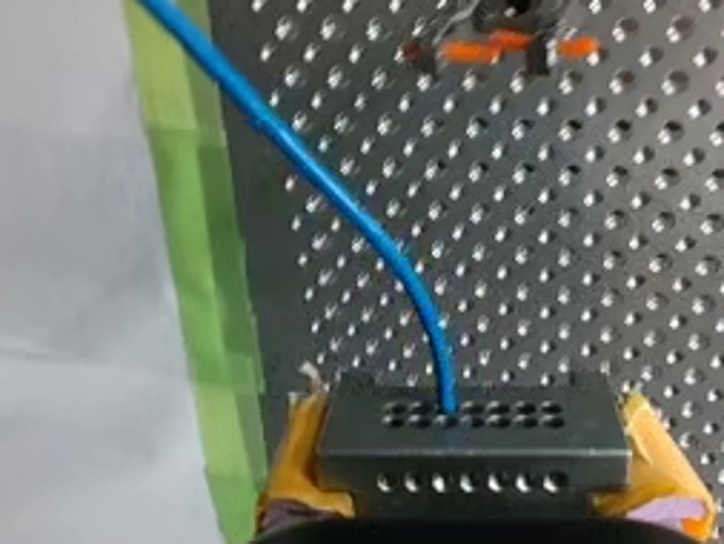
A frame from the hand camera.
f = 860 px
Q: Please report the distance between the lens and the connector @ 473,439. Use centimetres. Reply in plain English.
A: In camera coordinates, the connector @ 473,439 has a depth of 11.8 cm.
Q: Please report the distance between the lens and the spot at pixel 407,78. Use centimetres. Reply in plain English.
A: In camera coordinates, the spot at pixel 407,78 has a depth of 36.6 cm.
Q: Please report the distance between the lens and the spot at pixel 341,52. Use centimetres. Reply in plain English.
A: In camera coordinates, the spot at pixel 341,52 has a depth of 37.0 cm.
Q: Please report the distance between the lens and the spot at pixel 161,333. Use centimetres. Reply in plain English.
A: In camera coordinates, the spot at pixel 161,333 has a depth of 49.3 cm.
Q: Please report the distance between the lens and the spot at pixel 113,542. Use centimetres. Reply in plain English.
A: In camera coordinates, the spot at pixel 113,542 has a depth of 61.4 cm.
Q: Please report the distance between the lens and the spot at pixel 324,216. Use centimetres. Reply in plain English.
A: In camera coordinates, the spot at pixel 324,216 has a depth of 41.5 cm.
